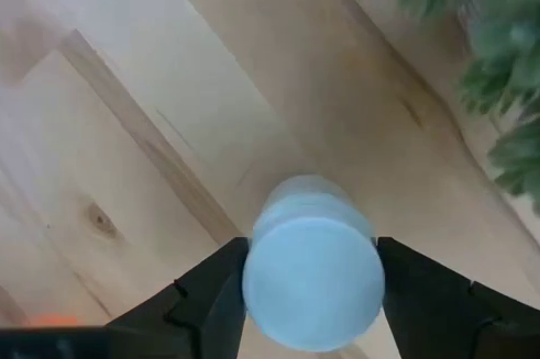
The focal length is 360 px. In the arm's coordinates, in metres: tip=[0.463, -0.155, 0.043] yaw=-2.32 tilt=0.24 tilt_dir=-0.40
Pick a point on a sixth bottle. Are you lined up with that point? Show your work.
Sixth bottle: pixel (313, 273)
Spot straight below the gripper: (319, 257)
Gap right in the image ≈ -0.001 m
Gap up in the image ≈ 0.000 m
Image right, in the arm's axes = (cos(yaw), sin(yaw)) = (cos(-2.32), sin(-2.32)) = (-0.681, -0.732)
Image up, in the arm's axes = (-sin(yaw), cos(yaw)) = (0.732, -0.681)
Move = gap right × image right + gap up × image up = -0.001 × (-0.681, -0.732) + 0.000 × (0.732, -0.681) = (0.001, 0.001) m
Target = tip + move = (0.463, -0.155) + (0.001, 0.001) = (0.464, -0.154) m
Length of the move = √(0.001² + 0.001²) = 0.001 m
Lined up (within 0.02 m)? 0.001 < 0.02, so yes
